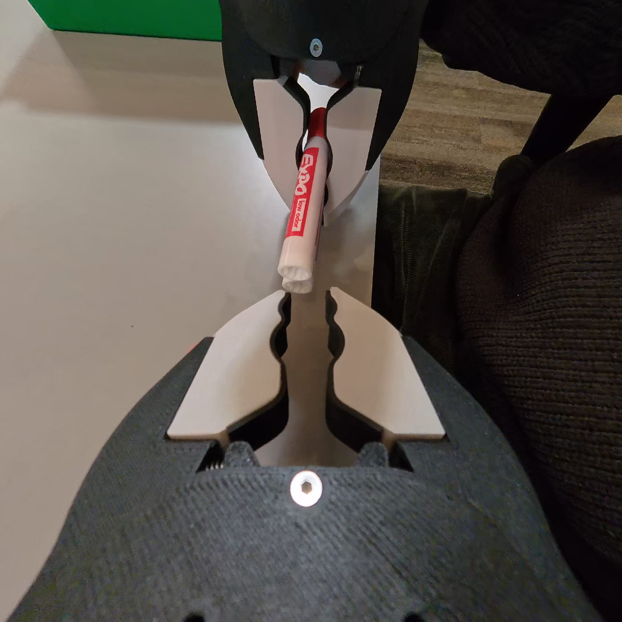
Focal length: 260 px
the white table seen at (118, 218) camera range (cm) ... 22
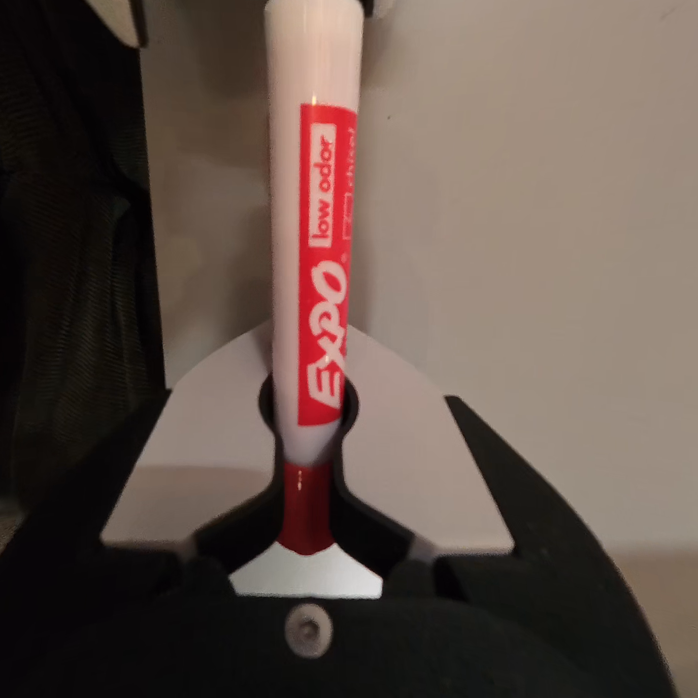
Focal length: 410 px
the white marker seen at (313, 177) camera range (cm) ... 8
